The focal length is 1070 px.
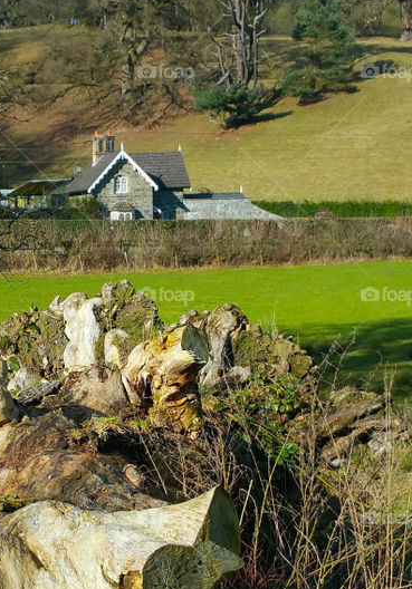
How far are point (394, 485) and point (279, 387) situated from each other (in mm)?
2103

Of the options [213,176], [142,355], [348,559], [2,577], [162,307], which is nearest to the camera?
[2,577]

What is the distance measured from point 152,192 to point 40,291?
3043 centimetres

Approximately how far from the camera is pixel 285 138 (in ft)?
266

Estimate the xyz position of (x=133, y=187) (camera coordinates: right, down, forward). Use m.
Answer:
(-4.41, -6.31, 65.82)

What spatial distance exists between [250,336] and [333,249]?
39706mm

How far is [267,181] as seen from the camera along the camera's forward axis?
7276 centimetres

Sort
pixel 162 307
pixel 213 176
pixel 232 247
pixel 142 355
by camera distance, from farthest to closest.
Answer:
pixel 213 176, pixel 232 247, pixel 162 307, pixel 142 355

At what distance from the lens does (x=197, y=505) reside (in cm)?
413

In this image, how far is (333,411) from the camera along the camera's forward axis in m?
10.2

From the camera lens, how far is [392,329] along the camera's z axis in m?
30.9

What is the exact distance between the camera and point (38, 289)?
37.1 metres

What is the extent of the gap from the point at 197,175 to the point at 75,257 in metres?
35.9

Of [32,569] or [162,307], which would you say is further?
[162,307]

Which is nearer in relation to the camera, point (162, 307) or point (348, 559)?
point (348, 559)

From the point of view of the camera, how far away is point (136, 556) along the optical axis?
3.88m

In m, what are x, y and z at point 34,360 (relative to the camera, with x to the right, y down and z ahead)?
(-1.66, 0.63, 10.29)

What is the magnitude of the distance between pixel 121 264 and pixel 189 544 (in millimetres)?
37916

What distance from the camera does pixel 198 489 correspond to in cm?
634

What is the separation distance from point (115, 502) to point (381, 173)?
6841cm

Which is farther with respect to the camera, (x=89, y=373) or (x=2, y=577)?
(x=89, y=373)

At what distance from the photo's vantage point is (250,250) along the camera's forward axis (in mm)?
45704

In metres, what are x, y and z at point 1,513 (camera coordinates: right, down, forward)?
(-0.96, 1.03, 4.94)
